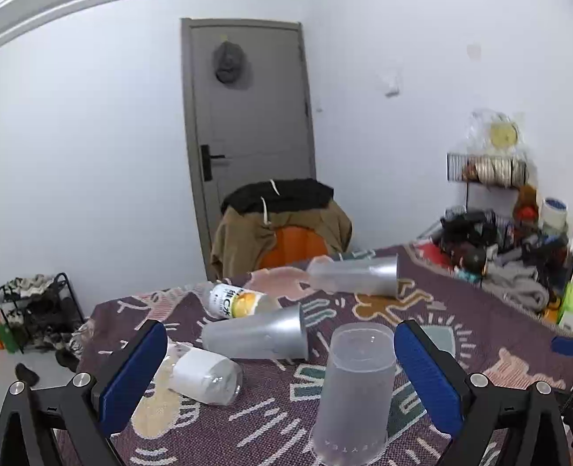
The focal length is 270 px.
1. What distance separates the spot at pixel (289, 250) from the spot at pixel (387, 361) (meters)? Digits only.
1.07
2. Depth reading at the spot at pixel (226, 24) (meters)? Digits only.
1.44
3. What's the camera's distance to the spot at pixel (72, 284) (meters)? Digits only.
1.44
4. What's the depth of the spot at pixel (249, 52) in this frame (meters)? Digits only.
1.57
